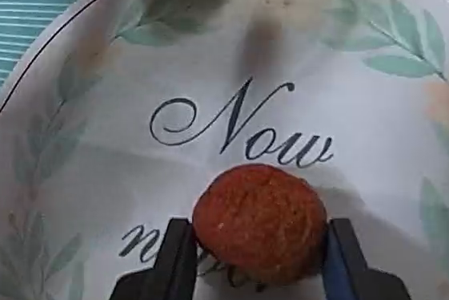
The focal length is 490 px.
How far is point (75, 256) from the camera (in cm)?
13.9
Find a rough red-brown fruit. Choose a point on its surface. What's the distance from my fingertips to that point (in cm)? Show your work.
Where the fingertips would meet: at (262, 238), depth: about 12.9 cm
Rough red-brown fruit: at (260, 235), depth: about 11.1 cm
Ahead = object depth - fingertip depth = 11.1 - 12.9 = -1.8 cm
Right of the fingertips: about -0.1 cm
Down from the fingertips: about -0.6 cm
Distance = sqrt(ahead^2 + right^2 + down^2) = sqrt((-1.8)^2 + (-0.1)^2 + (-0.6)^2) = 1.9 cm
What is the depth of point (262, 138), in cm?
14.5
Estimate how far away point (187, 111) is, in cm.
15.4
